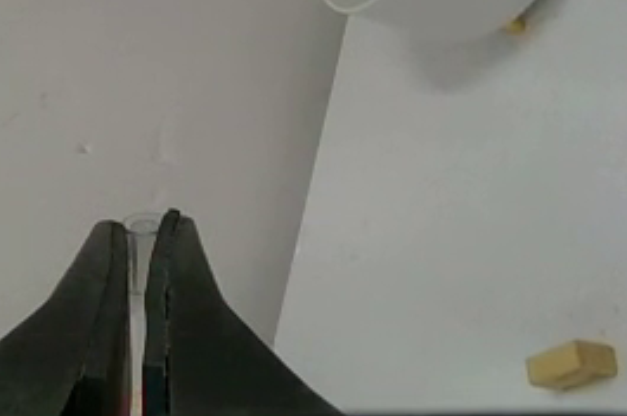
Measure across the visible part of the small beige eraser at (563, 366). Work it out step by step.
Real size ≈ 3.7 cm
Edge pixels: (529, 375), (614, 354)
Size in pixels = √((614 - 529)² + (375 - 354)²) = 88 px
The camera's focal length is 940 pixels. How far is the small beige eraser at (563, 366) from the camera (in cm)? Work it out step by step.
Distance from the camera = focal length · real size / size in pixels = 940 · 3.7 / 88 = 39.5 cm
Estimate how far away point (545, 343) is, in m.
0.441
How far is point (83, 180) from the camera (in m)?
0.705
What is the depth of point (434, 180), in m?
0.564
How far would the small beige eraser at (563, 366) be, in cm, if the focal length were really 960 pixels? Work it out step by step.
Distance from the camera = focal length · real size / size in pixels = 960 · 3.7 / 88 = 40.4 cm
